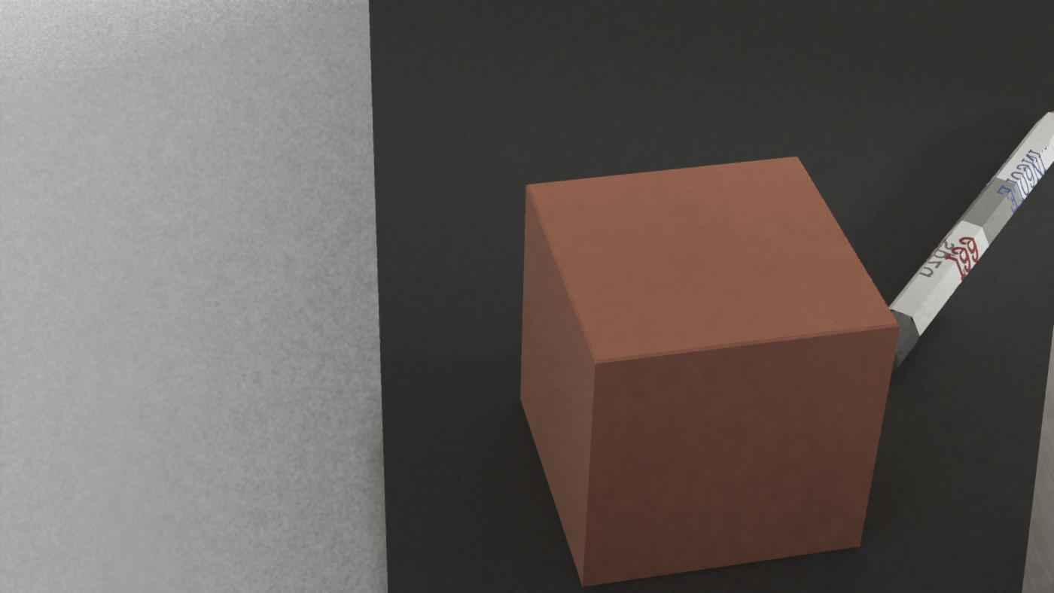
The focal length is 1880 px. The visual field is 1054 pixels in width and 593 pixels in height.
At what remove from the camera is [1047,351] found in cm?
39.8

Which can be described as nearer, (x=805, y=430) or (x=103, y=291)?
(x=103, y=291)

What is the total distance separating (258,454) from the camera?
0.235 metres

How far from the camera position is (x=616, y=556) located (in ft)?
1.107

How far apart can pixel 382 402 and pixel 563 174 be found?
0.303 ft

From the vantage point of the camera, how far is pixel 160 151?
0.197 m

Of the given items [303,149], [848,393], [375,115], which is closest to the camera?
[303,149]

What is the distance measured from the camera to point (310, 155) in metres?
0.222

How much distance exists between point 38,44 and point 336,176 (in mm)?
58

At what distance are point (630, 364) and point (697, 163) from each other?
151 mm

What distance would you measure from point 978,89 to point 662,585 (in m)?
0.199

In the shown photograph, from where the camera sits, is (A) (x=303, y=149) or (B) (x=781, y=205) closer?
(A) (x=303, y=149)

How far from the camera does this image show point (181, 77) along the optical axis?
19.6 centimetres

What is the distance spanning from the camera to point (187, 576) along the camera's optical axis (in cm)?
23.1

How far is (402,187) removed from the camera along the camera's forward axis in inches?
17.40

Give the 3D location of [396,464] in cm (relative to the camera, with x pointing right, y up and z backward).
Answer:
(-2.5, -3.3, -36.6)

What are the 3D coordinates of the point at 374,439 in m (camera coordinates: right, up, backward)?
(-0.021, -0.020, -0.260)
